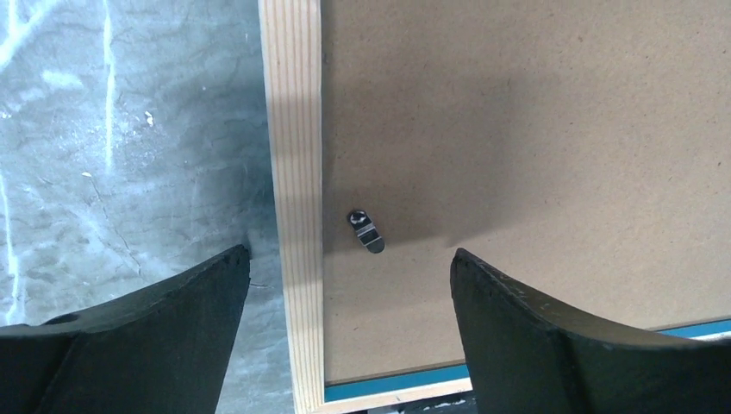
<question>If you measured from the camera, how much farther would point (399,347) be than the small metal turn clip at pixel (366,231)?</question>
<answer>About 0.056 m.</answer>
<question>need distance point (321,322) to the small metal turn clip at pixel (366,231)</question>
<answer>About 0.055 m.</answer>
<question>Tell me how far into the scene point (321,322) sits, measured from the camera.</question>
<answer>About 0.174 m.</answer>
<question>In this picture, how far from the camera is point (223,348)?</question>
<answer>About 0.121 m.</answer>
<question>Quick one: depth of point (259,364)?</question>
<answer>About 0.196 m.</answer>
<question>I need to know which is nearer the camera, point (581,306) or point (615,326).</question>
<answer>Point (615,326).</answer>
